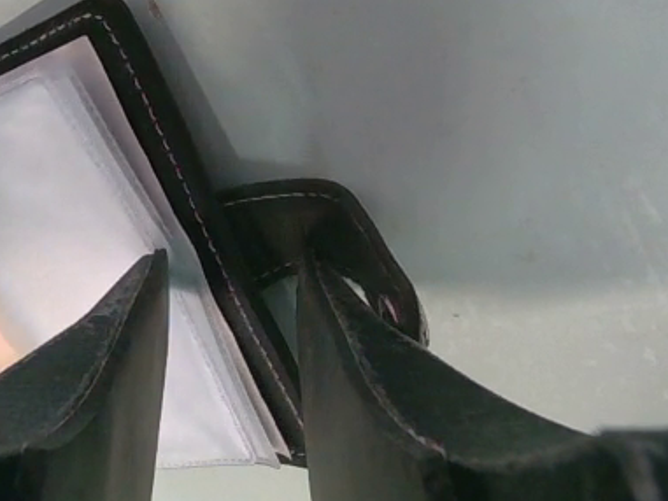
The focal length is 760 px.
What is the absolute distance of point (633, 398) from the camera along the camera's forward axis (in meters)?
0.15

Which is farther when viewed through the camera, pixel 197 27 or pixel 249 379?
pixel 249 379

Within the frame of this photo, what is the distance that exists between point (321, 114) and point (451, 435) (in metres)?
0.07

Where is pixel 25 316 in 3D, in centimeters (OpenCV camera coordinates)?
(-7.4, 1.6, 17.4)

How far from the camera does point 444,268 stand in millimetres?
143

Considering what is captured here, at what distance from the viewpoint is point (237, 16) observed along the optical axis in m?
0.12

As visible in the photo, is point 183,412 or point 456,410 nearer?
point 456,410

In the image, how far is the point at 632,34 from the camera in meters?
0.11

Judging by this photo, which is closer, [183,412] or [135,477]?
[135,477]

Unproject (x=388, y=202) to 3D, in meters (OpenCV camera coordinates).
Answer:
(0.009, -0.009, 0.138)

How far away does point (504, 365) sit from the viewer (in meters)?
0.15

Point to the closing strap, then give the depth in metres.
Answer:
(332, 242), 0.143 metres

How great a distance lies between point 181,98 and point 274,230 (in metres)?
0.03

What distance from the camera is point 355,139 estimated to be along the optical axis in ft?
0.43

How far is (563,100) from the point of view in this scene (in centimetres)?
11.9

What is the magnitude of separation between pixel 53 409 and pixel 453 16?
0.08 meters

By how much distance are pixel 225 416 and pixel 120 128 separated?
2.87 inches

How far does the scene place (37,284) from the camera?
0.547 ft
